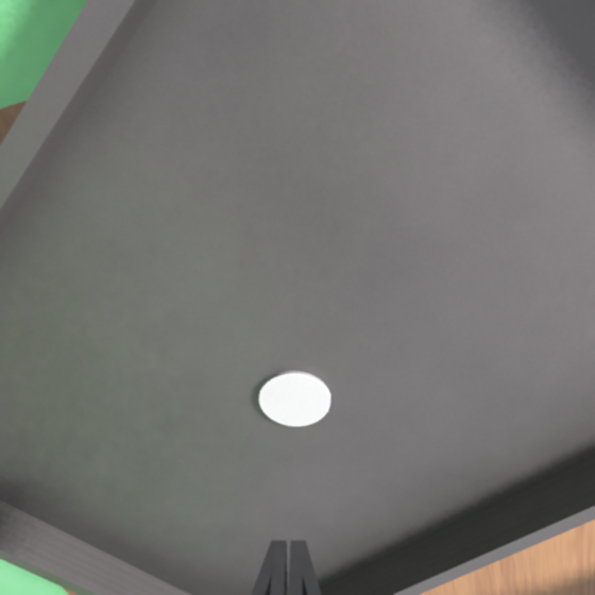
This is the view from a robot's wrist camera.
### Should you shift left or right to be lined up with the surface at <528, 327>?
Right, that's it.

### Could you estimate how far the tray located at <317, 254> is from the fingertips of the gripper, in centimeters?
The fingertips are 8.2 cm from the tray located at <317, 254>.

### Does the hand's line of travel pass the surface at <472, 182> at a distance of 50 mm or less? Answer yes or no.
No.

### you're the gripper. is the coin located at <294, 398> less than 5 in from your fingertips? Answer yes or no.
Yes.

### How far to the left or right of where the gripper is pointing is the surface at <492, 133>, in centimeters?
It comes to 5.0 cm right.

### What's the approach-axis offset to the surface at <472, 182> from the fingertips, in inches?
1.3 in more.

